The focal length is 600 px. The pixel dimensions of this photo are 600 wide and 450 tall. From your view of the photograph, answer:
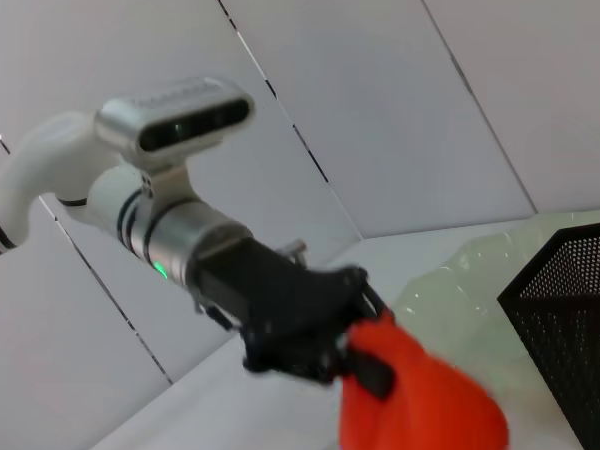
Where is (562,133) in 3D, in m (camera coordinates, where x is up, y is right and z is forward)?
(0.095, 0.271, 0.629)

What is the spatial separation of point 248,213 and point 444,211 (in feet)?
1.078

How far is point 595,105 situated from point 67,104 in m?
0.709

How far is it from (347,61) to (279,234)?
0.327 meters

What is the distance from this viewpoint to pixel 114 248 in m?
0.929

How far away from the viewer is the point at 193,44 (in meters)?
0.980

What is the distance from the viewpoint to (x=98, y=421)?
909mm

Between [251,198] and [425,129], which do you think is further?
[251,198]

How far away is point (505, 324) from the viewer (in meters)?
0.504

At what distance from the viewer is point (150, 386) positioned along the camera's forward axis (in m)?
0.941

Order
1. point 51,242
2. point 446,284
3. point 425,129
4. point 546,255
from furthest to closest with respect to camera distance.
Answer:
point 51,242 > point 425,129 > point 446,284 > point 546,255

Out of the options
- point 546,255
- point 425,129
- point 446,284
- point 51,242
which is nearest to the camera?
point 546,255

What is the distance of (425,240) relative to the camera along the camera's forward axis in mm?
876

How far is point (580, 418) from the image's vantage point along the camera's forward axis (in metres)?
0.337

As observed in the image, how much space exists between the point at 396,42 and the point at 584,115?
0.795 ft

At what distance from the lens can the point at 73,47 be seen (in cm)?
91.0

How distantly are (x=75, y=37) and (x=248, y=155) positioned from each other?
314mm

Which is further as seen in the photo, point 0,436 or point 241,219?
point 241,219

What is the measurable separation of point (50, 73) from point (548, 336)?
0.813 m

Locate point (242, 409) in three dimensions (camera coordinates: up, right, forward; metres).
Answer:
(-0.211, -0.066, 0.695)

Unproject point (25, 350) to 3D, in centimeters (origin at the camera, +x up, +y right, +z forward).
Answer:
(-17.9, -39.2, 87.5)

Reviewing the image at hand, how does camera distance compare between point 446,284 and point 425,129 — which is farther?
point 425,129

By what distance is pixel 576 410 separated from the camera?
0.336 m
